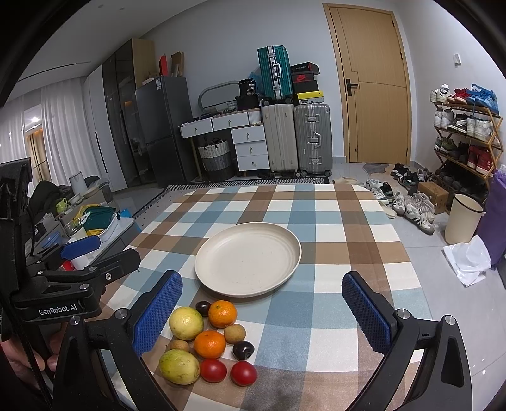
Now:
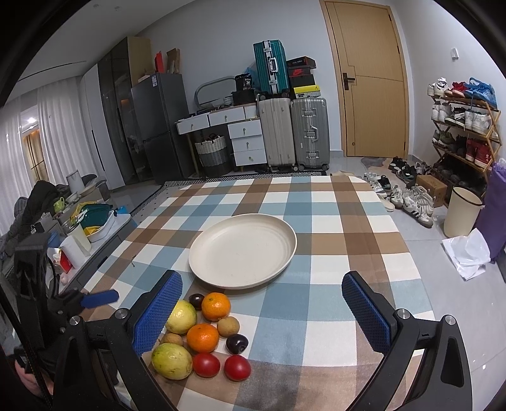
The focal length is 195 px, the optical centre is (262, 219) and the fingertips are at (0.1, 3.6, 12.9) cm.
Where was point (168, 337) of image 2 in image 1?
[175, 343]
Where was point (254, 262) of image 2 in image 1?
[259, 270]
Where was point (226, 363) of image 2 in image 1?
[233, 368]
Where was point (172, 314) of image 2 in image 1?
[180, 321]
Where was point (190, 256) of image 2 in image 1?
[196, 263]
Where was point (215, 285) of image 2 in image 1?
[221, 293]
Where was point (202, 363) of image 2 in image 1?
[209, 369]
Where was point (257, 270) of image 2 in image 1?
[262, 278]
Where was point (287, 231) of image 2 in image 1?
[291, 240]
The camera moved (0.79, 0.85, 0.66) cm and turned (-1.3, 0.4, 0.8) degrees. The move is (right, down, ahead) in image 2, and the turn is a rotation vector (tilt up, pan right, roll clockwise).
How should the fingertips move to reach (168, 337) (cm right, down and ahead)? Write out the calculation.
Match in image 1: (175, 343)
Lens distortion: too large to triangulate
Depth ≈ 19.6 cm
Right of the camera ≈ -12.2 cm
Down from the camera ≈ 15.2 cm
Offset = (right, down, depth) - fingertips = (-12.2, 15.2, 19.6) - (0.1, 3.6, 12.9) = (-12.3, 11.6, 6.7) cm
Would the fingertips close on that exact spot? no
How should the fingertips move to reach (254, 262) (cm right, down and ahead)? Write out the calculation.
Match in image 1: (259, 270)
Lens distortion: small
Without the rotation = (259, 270) rotated by (1.3, -0.4, -0.8) degrees = (258, 265)
Disparity in x = 258 - 254 = 4 px, too small to triangulate
Depth ≈ 33.0 cm
Right of the camera = (x - centre x) · depth / focal length = (254 - 262) · 33.0 / 195 = -1.4 cm
Down from the camera = (y - centre y) · depth / focal length = (262 - 219) · 33.0 / 195 = 7.3 cm
Offset = (right, down, depth) - fingertips = (-1.4, 7.3, 33.0) - (0.1, 3.6, 12.9) = (-1.5, 3.7, 20.1) cm
Would the fingertips close on that exact spot? no
